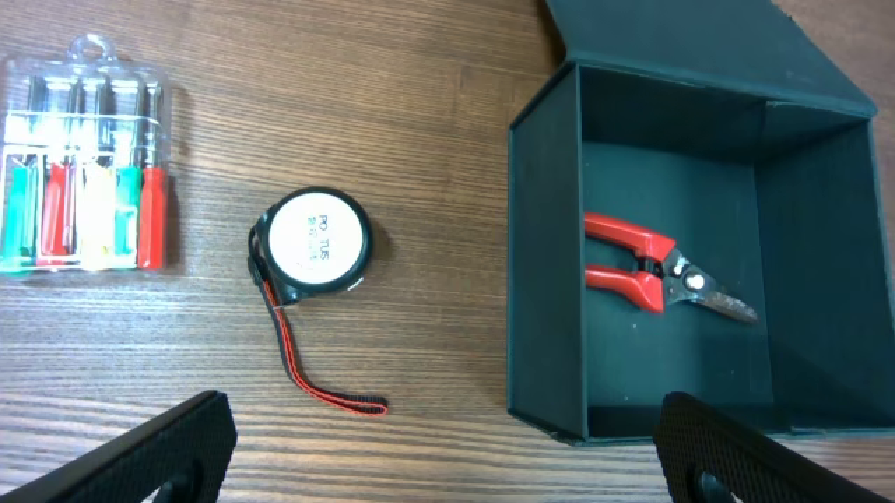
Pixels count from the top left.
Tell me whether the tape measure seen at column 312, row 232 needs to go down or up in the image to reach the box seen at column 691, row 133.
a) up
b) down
a
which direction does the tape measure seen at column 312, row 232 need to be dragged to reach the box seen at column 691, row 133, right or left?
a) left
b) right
b
